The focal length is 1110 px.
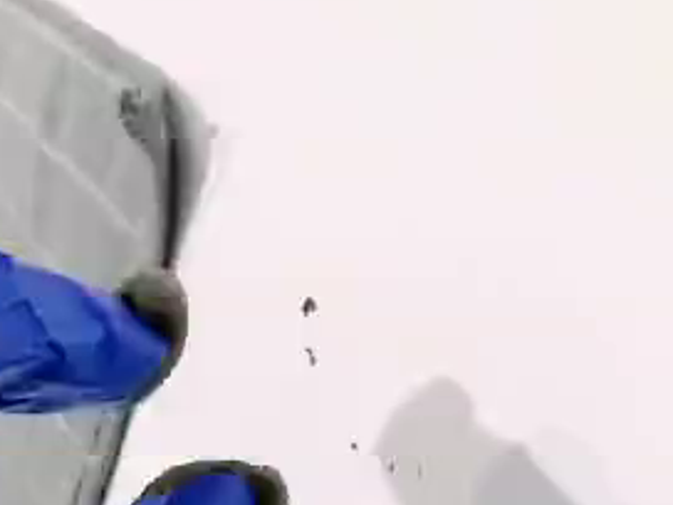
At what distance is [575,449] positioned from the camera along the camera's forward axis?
125mm

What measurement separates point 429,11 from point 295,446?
2.64 inches

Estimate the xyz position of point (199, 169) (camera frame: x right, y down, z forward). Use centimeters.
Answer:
(-2.6, -1.6, 21.7)

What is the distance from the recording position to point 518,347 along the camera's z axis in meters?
0.136

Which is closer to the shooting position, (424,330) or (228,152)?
(424,330)

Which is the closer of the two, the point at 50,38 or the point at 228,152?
the point at 228,152

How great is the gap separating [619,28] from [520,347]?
3.9 centimetres

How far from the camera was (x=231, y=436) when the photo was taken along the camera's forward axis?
0.617 feet

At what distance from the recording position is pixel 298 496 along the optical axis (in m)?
0.167

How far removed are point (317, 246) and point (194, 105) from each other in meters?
0.060

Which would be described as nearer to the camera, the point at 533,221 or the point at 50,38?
the point at 533,221

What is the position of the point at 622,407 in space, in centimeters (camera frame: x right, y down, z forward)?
(3.1, 1.7, 12.1)

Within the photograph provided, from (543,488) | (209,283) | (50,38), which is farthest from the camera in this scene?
(50,38)

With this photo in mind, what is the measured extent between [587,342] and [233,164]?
0.095m

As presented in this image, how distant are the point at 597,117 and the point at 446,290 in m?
0.030

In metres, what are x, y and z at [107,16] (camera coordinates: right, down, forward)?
(-0.055, -0.056, 0.275)

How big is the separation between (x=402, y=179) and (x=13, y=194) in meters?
0.181

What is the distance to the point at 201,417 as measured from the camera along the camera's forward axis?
19.8cm

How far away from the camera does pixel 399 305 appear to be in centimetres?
15.6

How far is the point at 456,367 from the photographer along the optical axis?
0.144 m

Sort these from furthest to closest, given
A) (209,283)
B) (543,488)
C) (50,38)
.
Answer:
(50,38) > (209,283) > (543,488)

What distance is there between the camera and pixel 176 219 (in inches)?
8.76

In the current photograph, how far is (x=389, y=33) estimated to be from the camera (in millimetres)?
171
